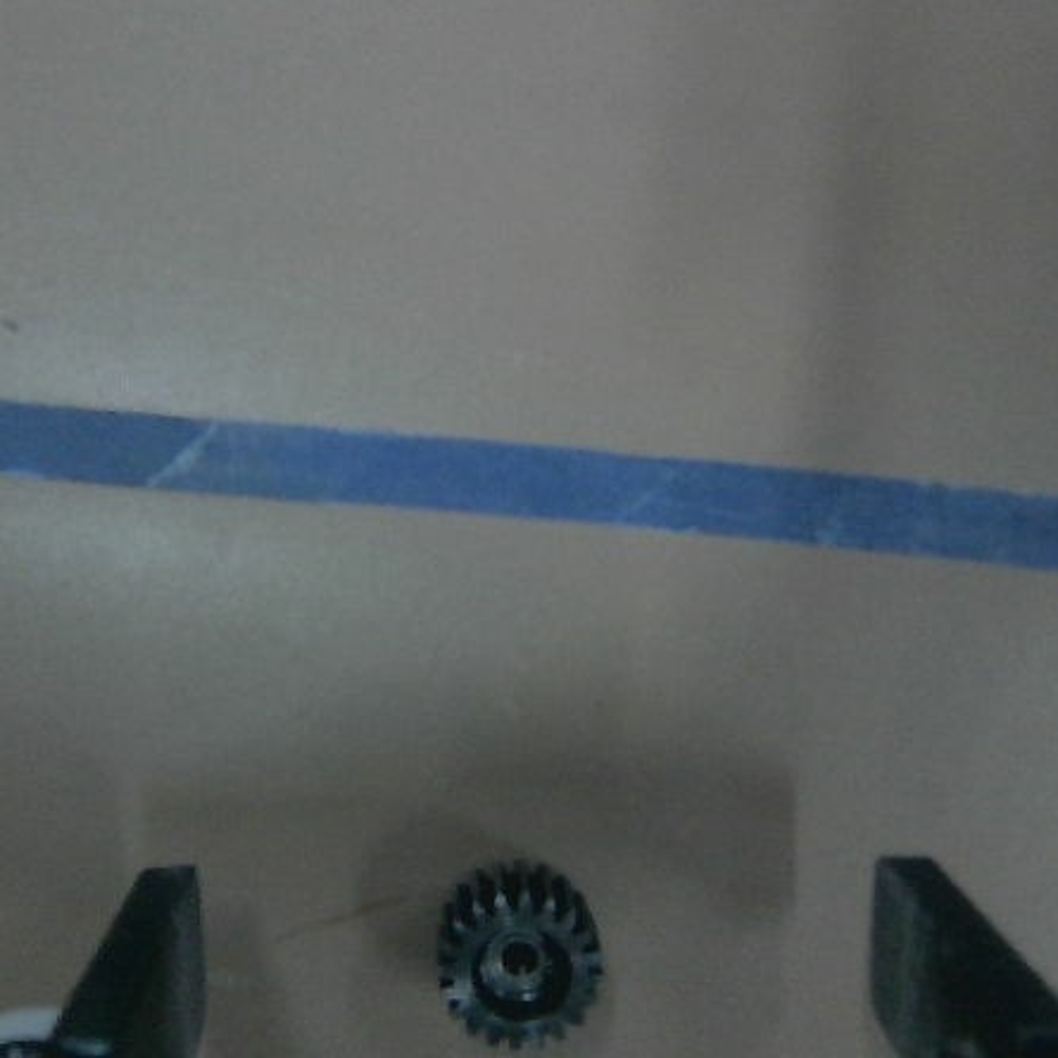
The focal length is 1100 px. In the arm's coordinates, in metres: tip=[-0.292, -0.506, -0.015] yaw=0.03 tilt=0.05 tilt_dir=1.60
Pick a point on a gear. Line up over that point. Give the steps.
Gear: at (521, 964)
Going straight down, the gripper lands at: (529, 887)
Error right in the picture ≈ -0.001 m
Error up in the picture ≈ -0.007 m
Picture right, in the arm's axes = (cos(yaw), sin(yaw)) = (cos(0.03), sin(0.03)) = (1.000, 0.030)
Picture up, in the arm's axes = (-sin(yaw), cos(yaw)) = (-0.030, 1.000)
Move = error right * picture right + error up * picture up = -0.001 * (1.000, 0.030) + (-0.007) * (-0.030, 1.000) = (-0.001, -0.007) m
Goal = tip + move = (-0.292, -0.506) + (-0.001, -0.007) = (-0.293, -0.513) m
Distance to move = sqrt((-0.001)^2 + (-0.007)^2) = 0.007 m
Lined up already (within 0.02 m)? 0.007 < 0.02, so yes
